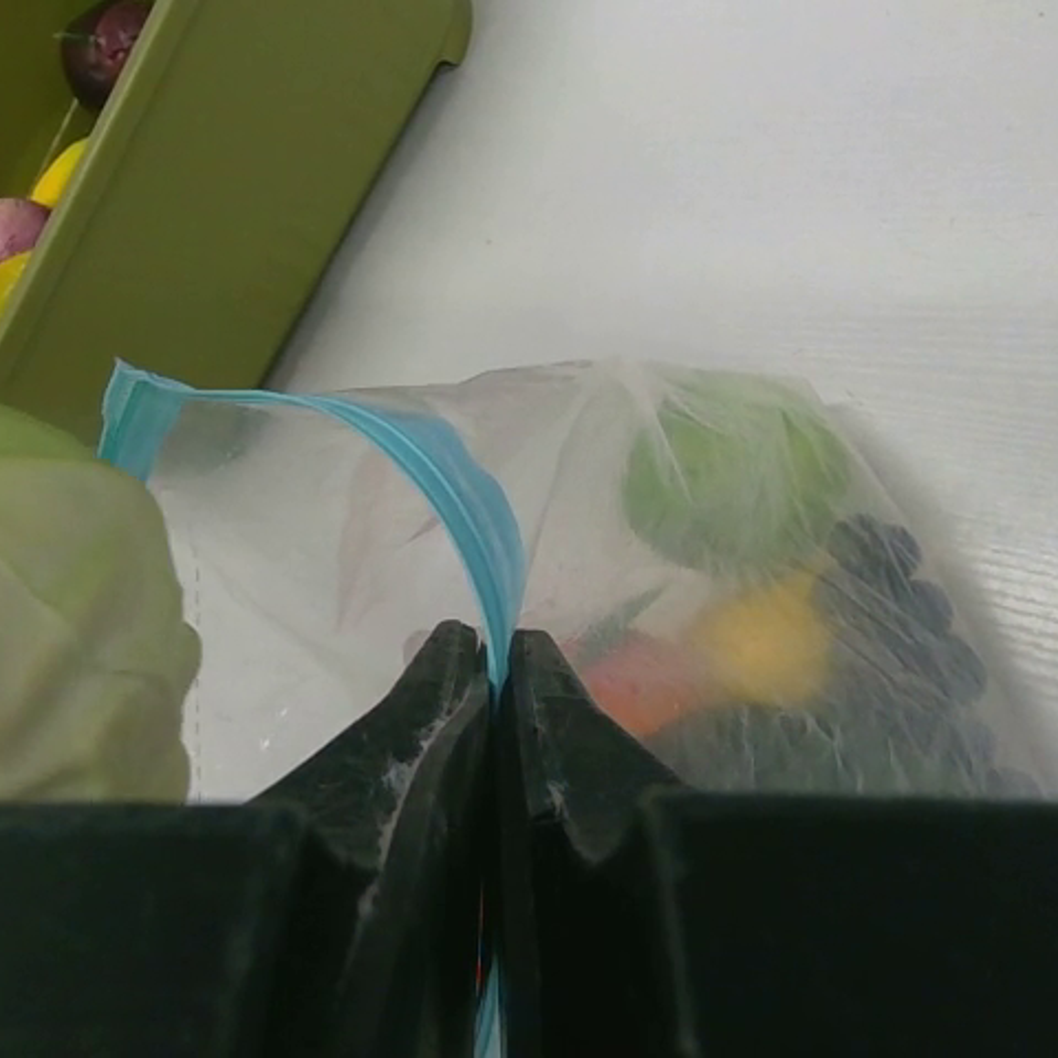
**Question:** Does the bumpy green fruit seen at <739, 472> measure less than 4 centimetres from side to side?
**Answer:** No

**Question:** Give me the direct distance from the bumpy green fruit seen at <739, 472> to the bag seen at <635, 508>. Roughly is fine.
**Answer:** 4 centimetres

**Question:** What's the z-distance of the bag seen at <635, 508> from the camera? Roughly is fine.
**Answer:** 38 centimetres

